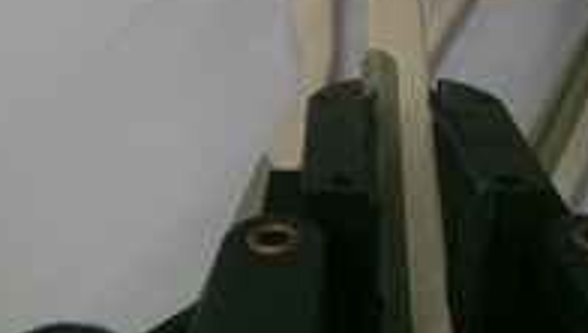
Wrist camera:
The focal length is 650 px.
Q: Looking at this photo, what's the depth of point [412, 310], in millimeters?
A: Approx. 80 mm
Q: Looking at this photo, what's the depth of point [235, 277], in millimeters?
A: Approx. 66 mm
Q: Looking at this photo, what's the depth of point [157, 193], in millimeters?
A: Approx. 223 mm
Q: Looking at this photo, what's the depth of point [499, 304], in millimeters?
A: Approx. 77 mm
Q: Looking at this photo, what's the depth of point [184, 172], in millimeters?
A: Approx. 223 mm
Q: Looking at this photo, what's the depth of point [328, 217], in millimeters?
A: Approx. 77 mm
